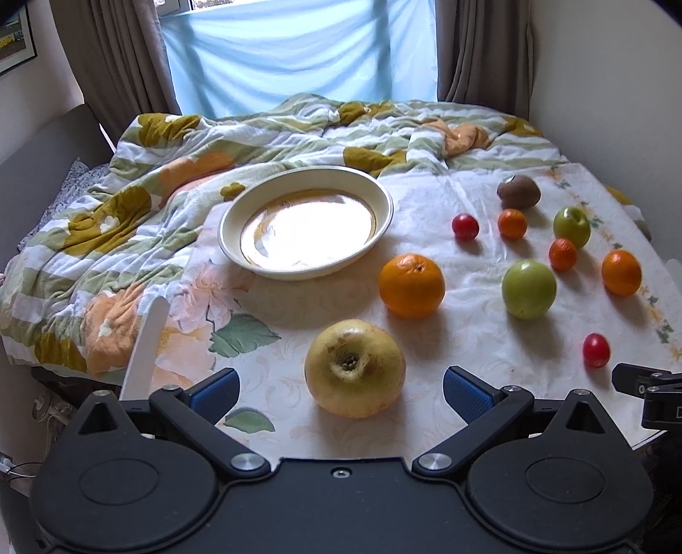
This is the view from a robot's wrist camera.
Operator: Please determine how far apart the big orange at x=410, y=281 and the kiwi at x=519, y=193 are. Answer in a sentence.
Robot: That's roughly 23.4 centimeters.
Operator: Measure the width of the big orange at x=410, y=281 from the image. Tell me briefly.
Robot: 5.7 centimeters or so.
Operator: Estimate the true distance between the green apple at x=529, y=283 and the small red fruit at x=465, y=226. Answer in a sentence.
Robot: I get 11.1 centimeters.
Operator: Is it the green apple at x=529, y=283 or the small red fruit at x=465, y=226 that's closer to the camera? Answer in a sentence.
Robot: It's the green apple.
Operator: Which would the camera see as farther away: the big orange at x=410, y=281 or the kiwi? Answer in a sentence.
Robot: The kiwi is more distant.
